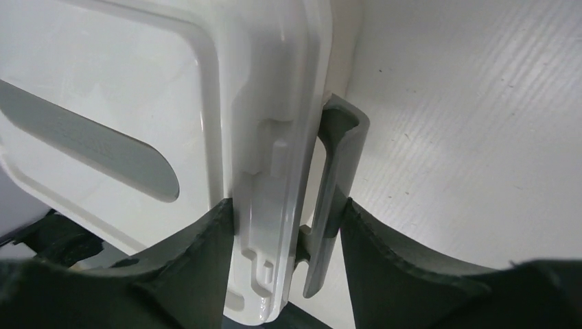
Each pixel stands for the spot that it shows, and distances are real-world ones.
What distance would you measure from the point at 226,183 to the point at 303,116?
2.05 inches

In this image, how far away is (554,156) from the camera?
19.9cm

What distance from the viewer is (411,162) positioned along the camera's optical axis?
249mm

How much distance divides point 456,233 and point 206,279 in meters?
0.25

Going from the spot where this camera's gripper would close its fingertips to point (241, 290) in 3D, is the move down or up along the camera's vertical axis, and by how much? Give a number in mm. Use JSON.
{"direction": "down", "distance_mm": 50}

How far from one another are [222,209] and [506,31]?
19.9 cm

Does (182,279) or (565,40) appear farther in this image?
(565,40)

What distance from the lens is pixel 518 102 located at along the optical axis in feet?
0.64

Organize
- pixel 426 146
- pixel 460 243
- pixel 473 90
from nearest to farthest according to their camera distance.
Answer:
pixel 473 90
pixel 426 146
pixel 460 243

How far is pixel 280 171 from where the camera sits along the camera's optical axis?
4.19 inches

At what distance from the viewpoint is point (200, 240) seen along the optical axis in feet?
0.30

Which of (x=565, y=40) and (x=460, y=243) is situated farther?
(x=460, y=243)

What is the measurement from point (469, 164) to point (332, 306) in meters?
0.27

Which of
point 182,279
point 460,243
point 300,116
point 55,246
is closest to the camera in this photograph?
point 182,279

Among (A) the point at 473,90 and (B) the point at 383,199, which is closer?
(A) the point at 473,90

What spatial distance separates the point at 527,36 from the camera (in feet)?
0.58

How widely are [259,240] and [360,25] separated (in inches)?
6.77

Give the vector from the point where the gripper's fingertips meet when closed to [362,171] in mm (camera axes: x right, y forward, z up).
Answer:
(71, 125, 12)

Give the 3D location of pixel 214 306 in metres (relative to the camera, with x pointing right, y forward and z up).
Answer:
(-0.025, 0.102, -0.049)

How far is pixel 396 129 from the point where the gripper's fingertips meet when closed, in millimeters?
137

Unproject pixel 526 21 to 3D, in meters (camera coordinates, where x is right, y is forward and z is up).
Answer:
(0.142, 0.173, 0.085)

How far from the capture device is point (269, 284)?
0.480ft

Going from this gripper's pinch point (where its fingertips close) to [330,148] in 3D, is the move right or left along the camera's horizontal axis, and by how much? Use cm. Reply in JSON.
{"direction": "right", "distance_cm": 1.8}

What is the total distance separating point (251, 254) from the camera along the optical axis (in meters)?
0.14

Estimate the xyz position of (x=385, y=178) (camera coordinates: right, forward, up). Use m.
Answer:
(0.088, 0.268, -0.012)

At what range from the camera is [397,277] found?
6.8 centimetres

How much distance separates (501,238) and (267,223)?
227 mm
